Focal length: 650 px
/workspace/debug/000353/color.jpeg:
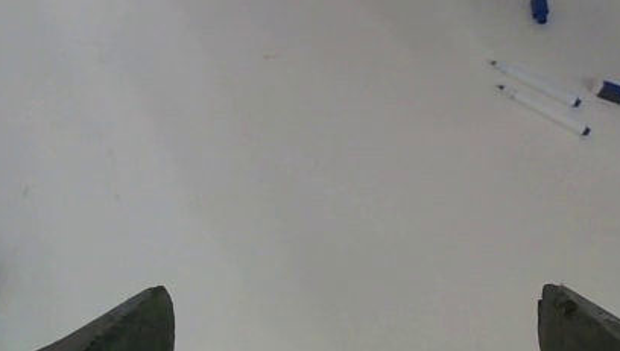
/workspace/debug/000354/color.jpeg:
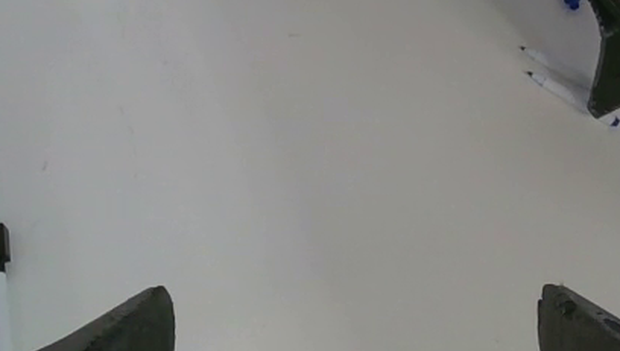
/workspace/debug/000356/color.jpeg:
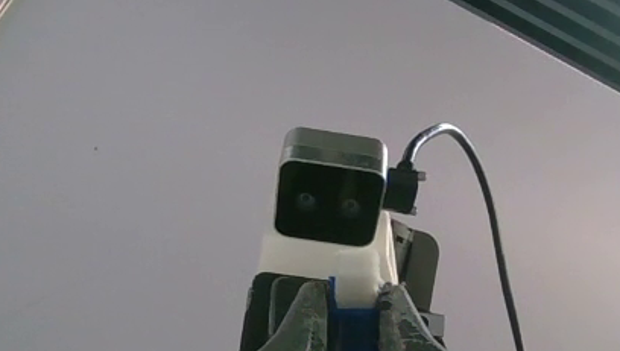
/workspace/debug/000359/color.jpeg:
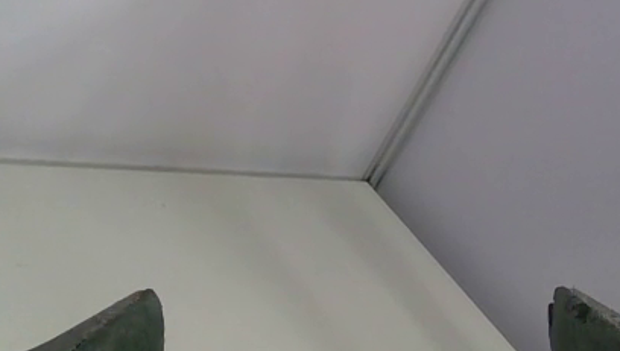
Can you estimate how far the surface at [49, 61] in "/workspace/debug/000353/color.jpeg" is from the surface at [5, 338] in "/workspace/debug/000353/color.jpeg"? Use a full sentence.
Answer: The surface at [5, 338] in "/workspace/debug/000353/color.jpeg" and the surface at [49, 61] in "/workspace/debug/000353/color.jpeg" sit about 22.9 centimetres from each other.
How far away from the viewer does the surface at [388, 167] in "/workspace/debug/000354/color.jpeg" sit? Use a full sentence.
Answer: The distance from the camera to the surface at [388, 167] in "/workspace/debug/000354/color.jpeg" is 49.1 centimetres.
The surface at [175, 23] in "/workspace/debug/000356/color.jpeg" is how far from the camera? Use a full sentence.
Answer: The range from the camera to the surface at [175, 23] in "/workspace/debug/000356/color.jpeg" is 79.0 centimetres.
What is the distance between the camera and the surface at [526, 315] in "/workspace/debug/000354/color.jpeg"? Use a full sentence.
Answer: The depth at the surface at [526, 315] in "/workspace/debug/000354/color.jpeg" is 43.7 centimetres.
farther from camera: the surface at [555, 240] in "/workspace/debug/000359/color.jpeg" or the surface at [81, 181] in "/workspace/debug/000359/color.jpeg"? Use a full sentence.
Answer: Seen from the camera, of the surface at [555, 240] in "/workspace/debug/000359/color.jpeg" and the surface at [81, 181] in "/workspace/debug/000359/color.jpeg" the further one is the surface at [555, 240] in "/workspace/debug/000359/color.jpeg".
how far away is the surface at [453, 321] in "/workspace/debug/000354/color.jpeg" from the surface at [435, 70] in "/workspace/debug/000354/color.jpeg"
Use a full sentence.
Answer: Measured point to point, the surface at [435, 70] in "/workspace/debug/000354/color.jpeg" and the surface at [453, 321] in "/workspace/debug/000354/color.jpeg" are 21.9 centimetres apart.
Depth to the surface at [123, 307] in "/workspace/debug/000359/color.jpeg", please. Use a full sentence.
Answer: The depth at the surface at [123, 307] in "/workspace/debug/000359/color.jpeg" is 13.0 centimetres.
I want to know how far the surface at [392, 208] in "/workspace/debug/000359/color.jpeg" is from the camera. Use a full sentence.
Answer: The range from the camera to the surface at [392, 208] in "/workspace/debug/000359/color.jpeg" is 122.8 centimetres.
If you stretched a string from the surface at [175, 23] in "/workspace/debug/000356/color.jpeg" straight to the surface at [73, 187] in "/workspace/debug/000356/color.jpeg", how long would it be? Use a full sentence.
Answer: Going straight from the surface at [175, 23] in "/workspace/debug/000356/color.jpeg" to the surface at [73, 187] in "/workspace/debug/000356/color.jpeg" covers 22.2 centimetres.
